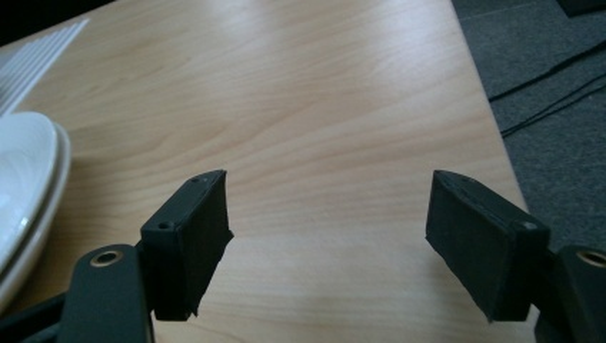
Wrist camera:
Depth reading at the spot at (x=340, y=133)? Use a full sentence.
The spot at (x=340, y=133) lies at roughly 0.172 m from the camera.
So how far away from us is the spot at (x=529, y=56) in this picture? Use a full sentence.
The camera is separated from the spot at (x=529, y=56) by 1.003 m.
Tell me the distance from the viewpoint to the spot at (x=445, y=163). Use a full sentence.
Seen from the camera, the spot at (x=445, y=163) lies at a depth of 0.140 m.
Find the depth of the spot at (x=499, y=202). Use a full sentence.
The distance from the camera to the spot at (x=499, y=202) comes out to 0.075 m.
